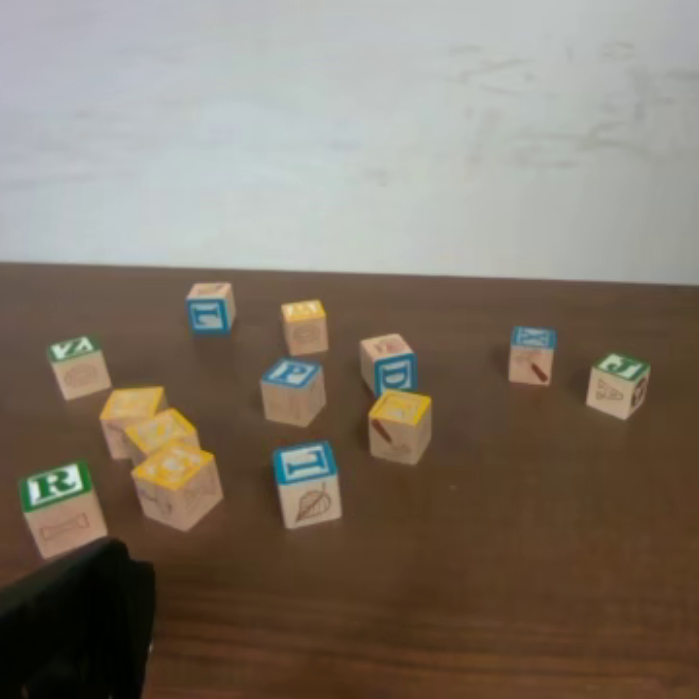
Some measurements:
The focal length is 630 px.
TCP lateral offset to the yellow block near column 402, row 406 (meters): left 0.026
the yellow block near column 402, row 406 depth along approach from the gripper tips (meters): 0.255
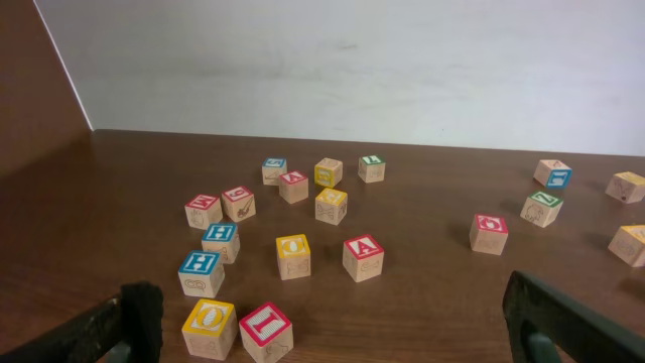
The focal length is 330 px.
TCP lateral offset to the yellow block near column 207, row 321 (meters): left 0.087
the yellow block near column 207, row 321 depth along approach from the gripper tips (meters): 0.105
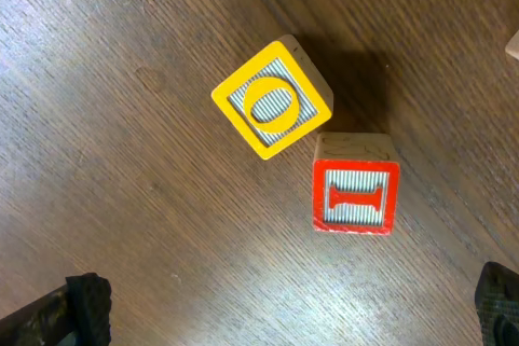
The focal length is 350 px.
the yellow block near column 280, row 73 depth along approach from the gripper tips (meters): 0.044
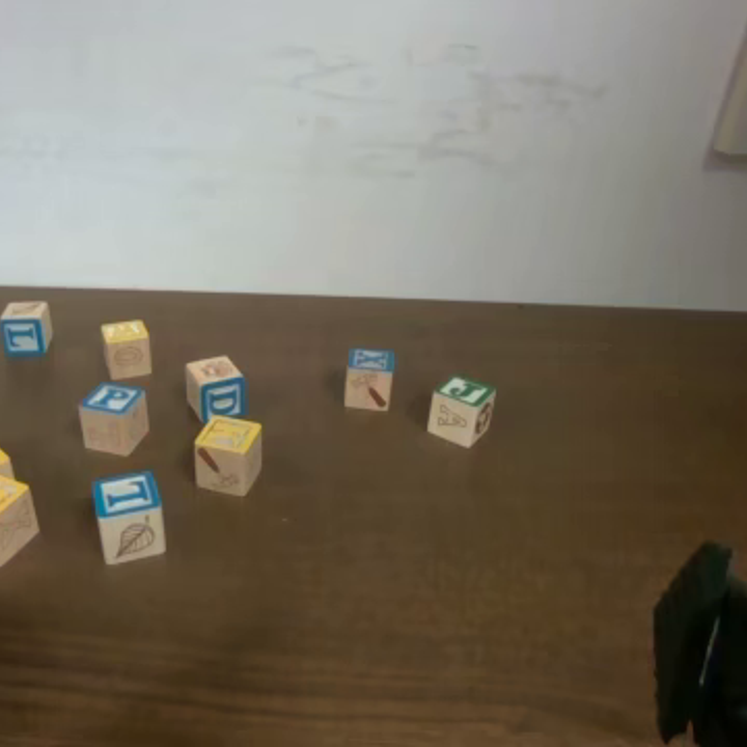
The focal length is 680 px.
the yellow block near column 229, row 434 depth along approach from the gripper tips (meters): 0.255
